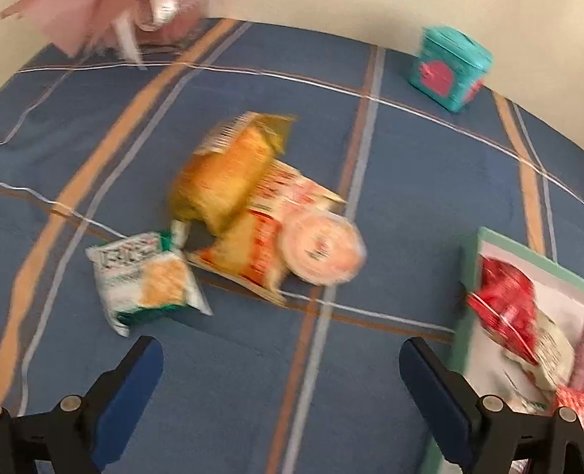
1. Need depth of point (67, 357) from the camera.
Somewhere near 0.159 metres.
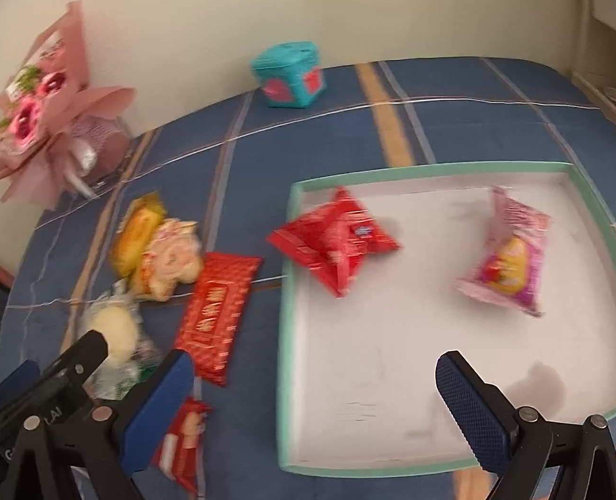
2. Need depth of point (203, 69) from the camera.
Somewhere near 0.428 metres.
